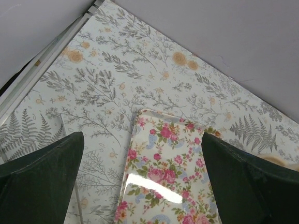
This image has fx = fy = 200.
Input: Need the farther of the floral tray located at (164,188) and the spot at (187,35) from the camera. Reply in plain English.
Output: The spot at (187,35) is further away.
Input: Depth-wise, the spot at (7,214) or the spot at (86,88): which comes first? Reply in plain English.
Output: The spot at (7,214) is nearer the lens.
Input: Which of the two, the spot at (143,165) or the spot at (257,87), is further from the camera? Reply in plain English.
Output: The spot at (257,87), I'd say.
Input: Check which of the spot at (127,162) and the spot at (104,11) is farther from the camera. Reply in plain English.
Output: the spot at (104,11)
